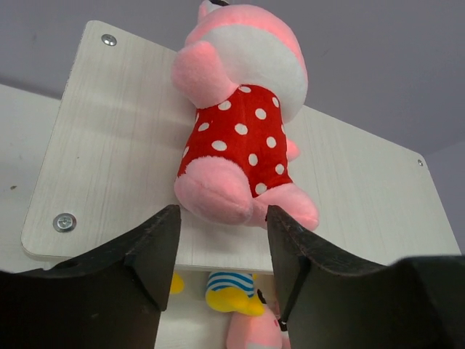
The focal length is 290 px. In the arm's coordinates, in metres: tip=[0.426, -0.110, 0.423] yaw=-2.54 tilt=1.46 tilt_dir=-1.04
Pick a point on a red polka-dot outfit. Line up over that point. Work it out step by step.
Red polka-dot outfit: at (243, 123)
Spot straight below the gripper: (211, 219)
Offset right in the picture ≈ 0.010 m
Offset up in the picture ≈ 0.059 m
Picture right, in the arm's axes = (cos(yaw), sin(yaw)) = (cos(-2.54), sin(-2.54)) = (-0.824, -0.566)
Picture up, in the arm's axes = (-sin(yaw), cos(yaw)) = (0.566, -0.824)
Move = offset right * picture right + offset up * picture up = 0.010 * (-0.824, -0.566) + 0.059 * (0.566, -0.824) = (0.025, -0.054) m
New position = tip + move = (0.426, -0.110) + (0.025, -0.054) = (0.451, -0.164) m
Length of the move = sqrt(0.025^2 + (-0.054)^2) = 0.060 m
Lined up to begin with (within 0.02 m)? 0.060 >= 0.02, so no
